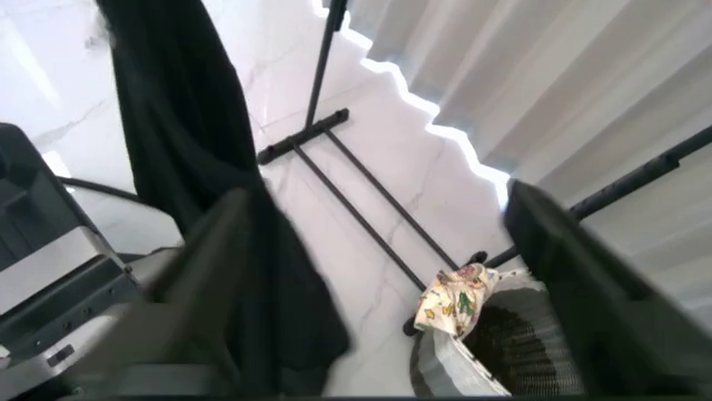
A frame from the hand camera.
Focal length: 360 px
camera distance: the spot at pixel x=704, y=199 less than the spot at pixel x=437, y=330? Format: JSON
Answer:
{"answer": false}
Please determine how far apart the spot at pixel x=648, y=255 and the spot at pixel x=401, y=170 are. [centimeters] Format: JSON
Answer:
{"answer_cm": 83.2}
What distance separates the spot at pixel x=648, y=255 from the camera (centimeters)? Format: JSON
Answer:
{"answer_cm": 111.4}
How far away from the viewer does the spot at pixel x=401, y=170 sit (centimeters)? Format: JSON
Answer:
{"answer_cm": 133.2}
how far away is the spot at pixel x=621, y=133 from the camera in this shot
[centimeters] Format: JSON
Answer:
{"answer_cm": 100.4}
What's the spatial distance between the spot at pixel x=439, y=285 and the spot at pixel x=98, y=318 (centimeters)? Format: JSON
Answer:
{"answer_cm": 53.4}
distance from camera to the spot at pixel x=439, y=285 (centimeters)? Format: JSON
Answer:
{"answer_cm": 67.1}
